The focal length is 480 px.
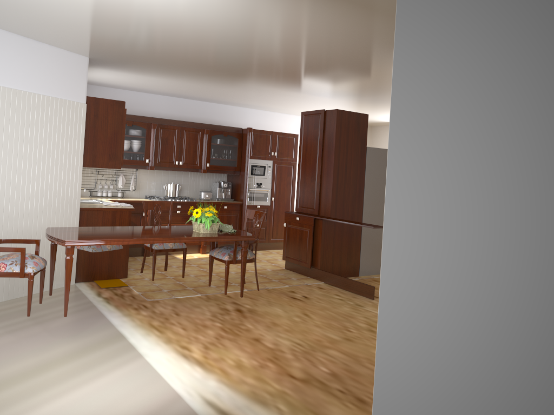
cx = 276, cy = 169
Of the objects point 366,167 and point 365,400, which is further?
point 366,167

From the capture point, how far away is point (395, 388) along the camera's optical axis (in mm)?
1585

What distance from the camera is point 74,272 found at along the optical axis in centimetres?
513

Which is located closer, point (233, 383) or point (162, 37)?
point (233, 383)

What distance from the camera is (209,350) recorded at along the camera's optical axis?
11.5ft

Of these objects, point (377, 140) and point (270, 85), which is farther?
point (377, 140)

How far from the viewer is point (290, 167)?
8325mm

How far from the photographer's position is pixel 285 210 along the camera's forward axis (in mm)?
8296

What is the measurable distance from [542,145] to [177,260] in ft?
18.2

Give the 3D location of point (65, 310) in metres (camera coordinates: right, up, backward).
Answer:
(-1.51, -1.01, -3.41)

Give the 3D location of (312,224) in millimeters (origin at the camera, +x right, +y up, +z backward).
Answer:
(458, -705, -6094)

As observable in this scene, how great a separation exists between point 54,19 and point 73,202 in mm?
2021

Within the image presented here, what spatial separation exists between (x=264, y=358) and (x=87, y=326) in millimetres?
1502

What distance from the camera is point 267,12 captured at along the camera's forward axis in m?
3.37

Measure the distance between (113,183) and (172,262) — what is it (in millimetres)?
1562

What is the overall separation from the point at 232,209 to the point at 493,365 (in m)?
6.02

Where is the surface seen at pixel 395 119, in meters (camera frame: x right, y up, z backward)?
(0.38, 0.16, -1.55)

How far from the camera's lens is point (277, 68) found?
5125 millimetres

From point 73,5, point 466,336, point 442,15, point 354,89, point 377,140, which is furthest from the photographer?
point 377,140

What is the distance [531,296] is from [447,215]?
70cm

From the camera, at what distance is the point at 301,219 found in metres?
6.31

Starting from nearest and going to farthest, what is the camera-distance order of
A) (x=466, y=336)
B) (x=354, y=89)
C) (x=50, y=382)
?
(x=466, y=336) → (x=50, y=382) → (x=354, y=89)

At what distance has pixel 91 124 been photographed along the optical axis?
5.27 m
